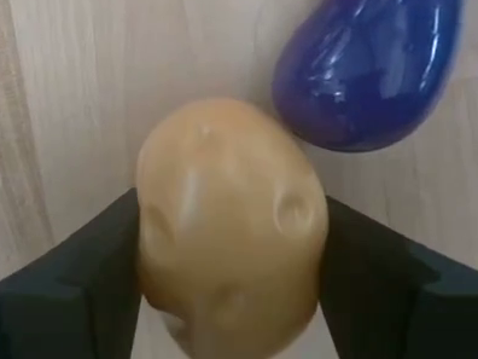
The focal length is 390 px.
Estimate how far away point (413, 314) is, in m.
0.064
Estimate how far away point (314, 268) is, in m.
0.080
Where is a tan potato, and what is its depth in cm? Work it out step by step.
Pixel: (234, 204)
Opposite edges: (140, 232), (326, 227)
Size in the image = √((326 - 140)² + (232 - 227)²) = 186 px
Actual size ≈ 3.8 cm
Depth = focal length × actual size / size in the image = 390 × 3.8 / 186 = 8.0 cm
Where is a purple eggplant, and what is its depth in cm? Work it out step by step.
Pixel: (362, 69)
Opposite edges: (312, 15), (455, 51)
Size in the image = √((455 - 312)² + (51 - 15)²) = 147 px
Actual size ≈ 2.3 cm
Depth = focal length × actual size / size in the image = 390 × 2.3 / 147 = 6.1 cm
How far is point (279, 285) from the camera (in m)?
0.078
